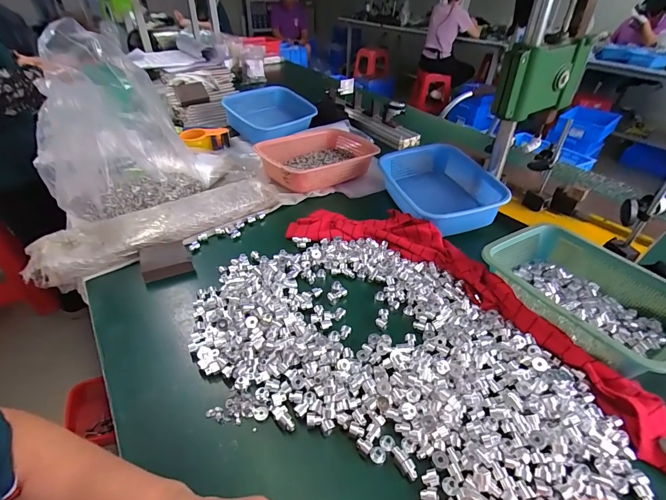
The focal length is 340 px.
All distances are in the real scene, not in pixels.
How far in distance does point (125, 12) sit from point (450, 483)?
1529mm

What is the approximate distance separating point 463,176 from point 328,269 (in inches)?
18.19

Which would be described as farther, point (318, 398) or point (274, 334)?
point (274, 334)

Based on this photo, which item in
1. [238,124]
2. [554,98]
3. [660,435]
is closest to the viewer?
[660,435]

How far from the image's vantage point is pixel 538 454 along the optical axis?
1.233ft

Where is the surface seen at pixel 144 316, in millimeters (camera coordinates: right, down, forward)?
(-291, 102, 528)

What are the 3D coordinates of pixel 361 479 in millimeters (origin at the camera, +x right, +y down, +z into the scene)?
(30, 246, 368)

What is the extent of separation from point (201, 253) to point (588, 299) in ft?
2.187

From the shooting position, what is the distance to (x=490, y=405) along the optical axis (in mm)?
419

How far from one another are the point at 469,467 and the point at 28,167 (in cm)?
114.8

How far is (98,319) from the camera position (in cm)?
51.9

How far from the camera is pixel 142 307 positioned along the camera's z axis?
54.1 centimetres

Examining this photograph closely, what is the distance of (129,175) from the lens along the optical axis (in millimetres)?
779

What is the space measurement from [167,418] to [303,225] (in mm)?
414

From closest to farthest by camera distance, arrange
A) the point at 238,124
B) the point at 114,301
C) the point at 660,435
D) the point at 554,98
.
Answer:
the point at 660,435 → the point at 114,301 → the point at 554,98 → the point at 238,124

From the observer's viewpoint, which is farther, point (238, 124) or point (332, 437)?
point (238, 124)

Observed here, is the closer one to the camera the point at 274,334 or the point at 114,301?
the point at 274,334

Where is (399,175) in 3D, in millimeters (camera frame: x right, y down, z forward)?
(169, -190, 874)

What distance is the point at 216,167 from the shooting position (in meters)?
0.817

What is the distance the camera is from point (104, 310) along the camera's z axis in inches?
20.96

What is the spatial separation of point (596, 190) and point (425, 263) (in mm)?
624

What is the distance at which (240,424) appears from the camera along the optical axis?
1.317ft

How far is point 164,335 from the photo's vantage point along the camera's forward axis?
1.615ft
